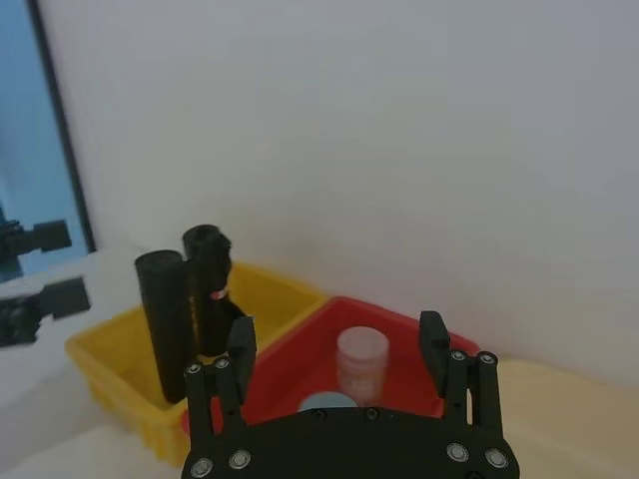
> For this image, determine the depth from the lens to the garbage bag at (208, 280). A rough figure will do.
43 centimetres
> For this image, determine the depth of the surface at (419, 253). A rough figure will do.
42 centimetres
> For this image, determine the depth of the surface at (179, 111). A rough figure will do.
57 centimetres
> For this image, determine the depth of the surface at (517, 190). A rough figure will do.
34 centimetres
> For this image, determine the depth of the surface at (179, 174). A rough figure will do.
62 centimetres
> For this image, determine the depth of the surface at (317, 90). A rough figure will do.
43 centimetres
